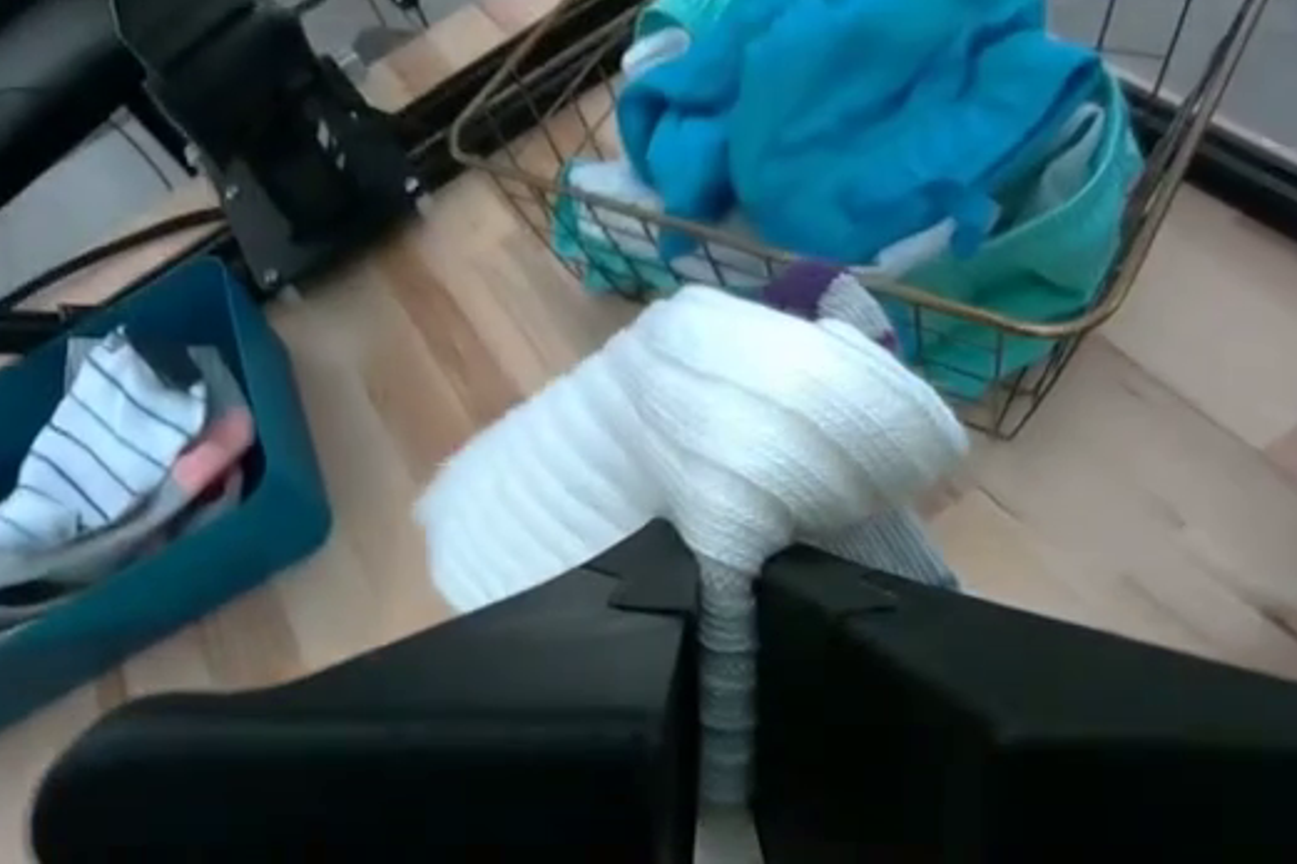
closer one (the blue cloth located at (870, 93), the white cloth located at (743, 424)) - The white cloth
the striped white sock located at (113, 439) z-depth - 42.2 centimeters
